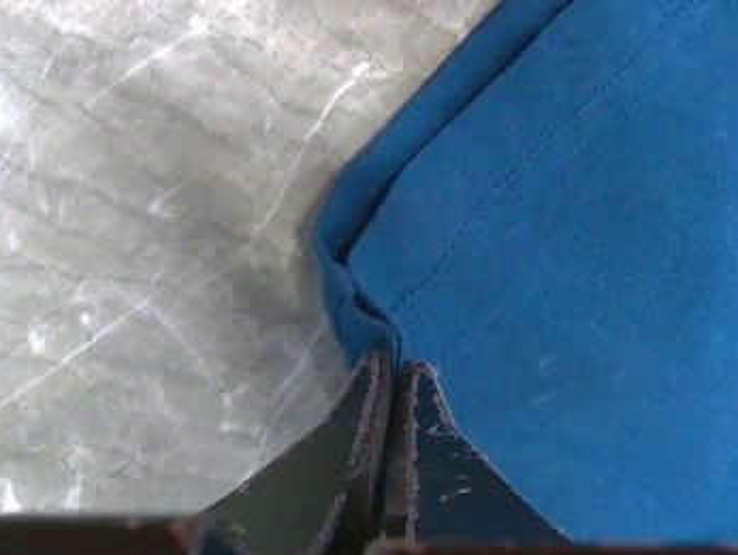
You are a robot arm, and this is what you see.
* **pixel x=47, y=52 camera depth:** 14.3cm
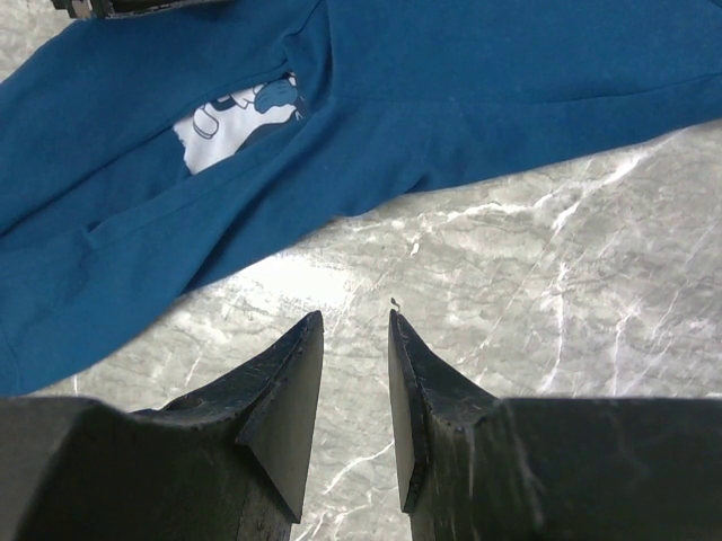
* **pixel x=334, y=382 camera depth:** 32.0cm
